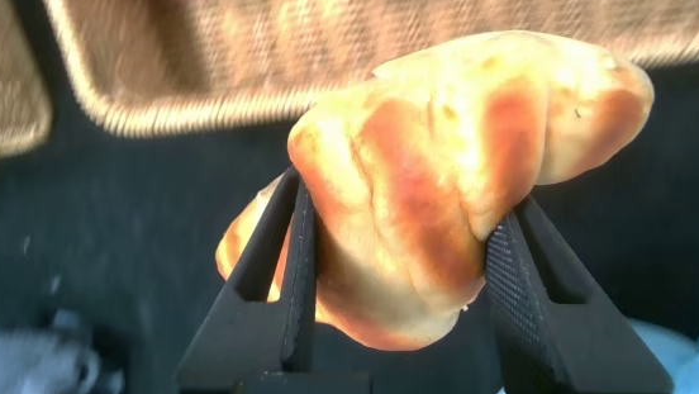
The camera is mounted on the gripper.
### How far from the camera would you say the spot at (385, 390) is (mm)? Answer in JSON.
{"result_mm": 301}

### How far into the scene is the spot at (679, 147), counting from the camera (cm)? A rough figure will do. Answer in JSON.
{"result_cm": 22}

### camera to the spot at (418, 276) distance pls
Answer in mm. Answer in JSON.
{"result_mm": 96}

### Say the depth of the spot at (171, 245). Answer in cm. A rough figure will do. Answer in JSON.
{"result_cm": 29}

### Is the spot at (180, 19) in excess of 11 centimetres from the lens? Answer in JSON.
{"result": true}

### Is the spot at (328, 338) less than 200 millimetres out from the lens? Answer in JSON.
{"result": false}

